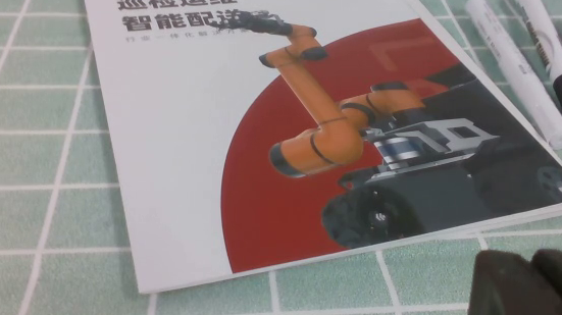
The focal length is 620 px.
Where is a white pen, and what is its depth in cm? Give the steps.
Position in the image: (518, 71)
Endpoints: (507, 79), (529, 65)
Size in pixels = √((529 − 507)² + (79 − 65)²) = 26 px
True size ≈ 1.5 cm
Depth = focal length × true size ÷ size in pixels = 620 × 1.5 ÷ 26 = 35.8 cm
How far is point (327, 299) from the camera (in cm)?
25.2
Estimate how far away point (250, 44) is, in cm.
39.6
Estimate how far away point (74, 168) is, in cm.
30.3
